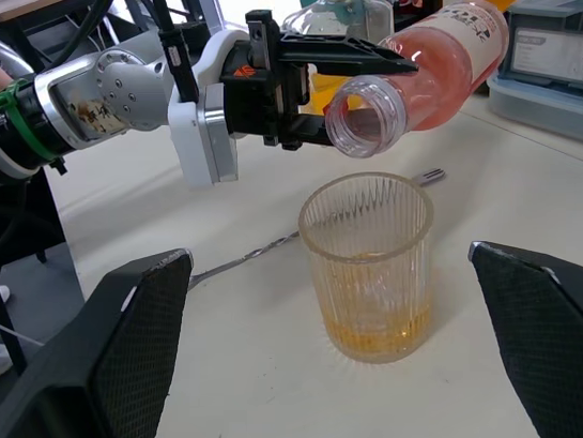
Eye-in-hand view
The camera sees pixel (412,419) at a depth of 22 cm.
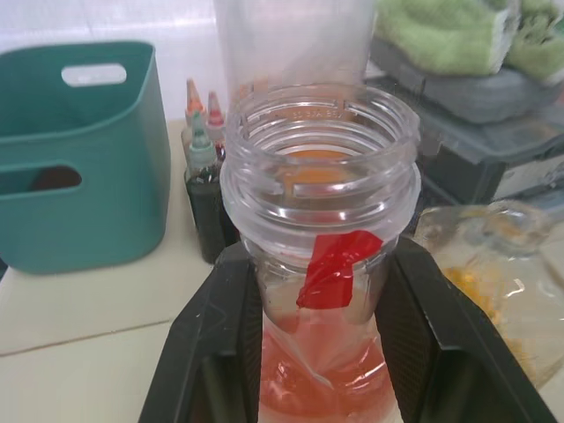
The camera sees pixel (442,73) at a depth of 34 cm.
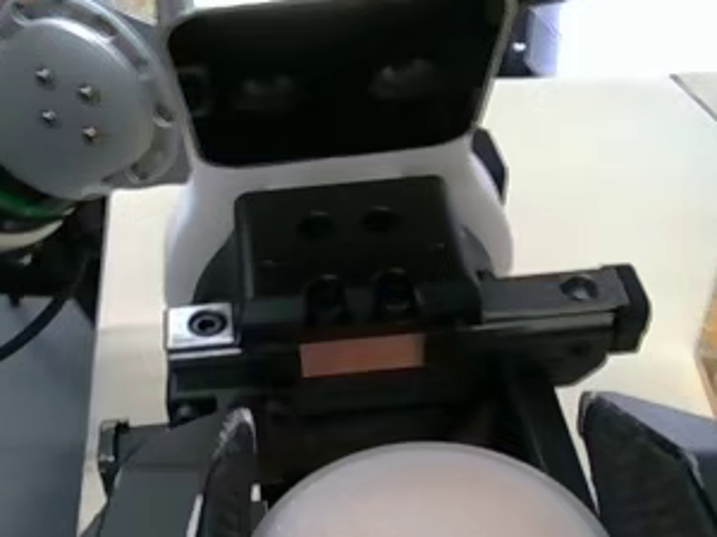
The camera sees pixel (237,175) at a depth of 14 cm.
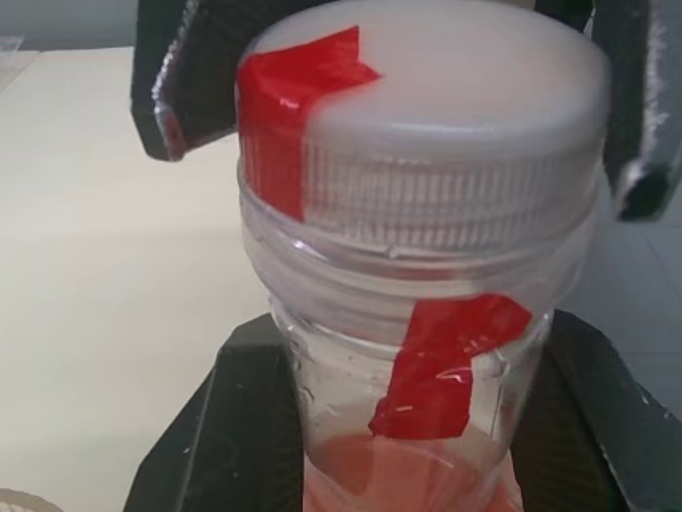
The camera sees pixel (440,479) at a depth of 7 cm.
